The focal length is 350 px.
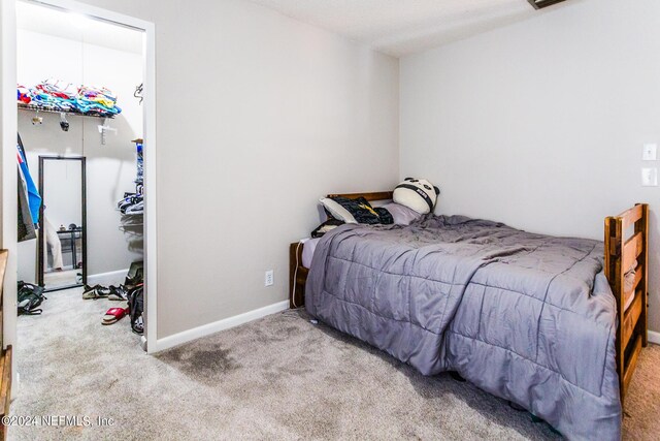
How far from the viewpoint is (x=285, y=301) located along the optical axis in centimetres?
293

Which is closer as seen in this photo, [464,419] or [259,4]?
[464,419]

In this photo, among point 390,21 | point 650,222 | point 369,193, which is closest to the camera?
point 650,222

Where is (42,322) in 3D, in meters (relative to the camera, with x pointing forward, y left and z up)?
(2.61, 2.12, -0.75)

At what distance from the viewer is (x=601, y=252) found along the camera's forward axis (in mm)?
2137

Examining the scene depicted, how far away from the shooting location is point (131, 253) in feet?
12.6

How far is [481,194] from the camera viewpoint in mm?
3229

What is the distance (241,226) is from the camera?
103 inches

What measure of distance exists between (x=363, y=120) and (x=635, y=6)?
2072 millimetres

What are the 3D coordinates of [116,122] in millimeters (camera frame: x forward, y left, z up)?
(3688, 2228, 1020)

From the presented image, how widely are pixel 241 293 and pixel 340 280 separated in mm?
792

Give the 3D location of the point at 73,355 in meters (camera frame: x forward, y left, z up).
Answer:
(2.13, 1.54, -0.81)

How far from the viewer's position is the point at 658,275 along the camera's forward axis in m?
2.35

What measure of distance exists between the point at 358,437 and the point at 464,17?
9.87 feet

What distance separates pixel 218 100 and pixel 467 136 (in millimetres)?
2217

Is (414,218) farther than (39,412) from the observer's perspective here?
Yes

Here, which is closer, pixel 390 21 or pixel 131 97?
pixel 390 21

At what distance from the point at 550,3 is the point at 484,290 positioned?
2.21 m

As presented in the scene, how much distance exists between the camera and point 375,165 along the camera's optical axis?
11.8 ft

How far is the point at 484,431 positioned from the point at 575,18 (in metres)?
2.85

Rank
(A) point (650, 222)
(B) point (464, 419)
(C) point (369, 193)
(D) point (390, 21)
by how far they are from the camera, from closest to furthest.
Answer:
(B) point (464, 419), (A) point (650, 222), (D) point (390, 21), (C) point (369, 193)

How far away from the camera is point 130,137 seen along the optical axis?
12.4ft

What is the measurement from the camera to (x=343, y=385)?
6.10 feet
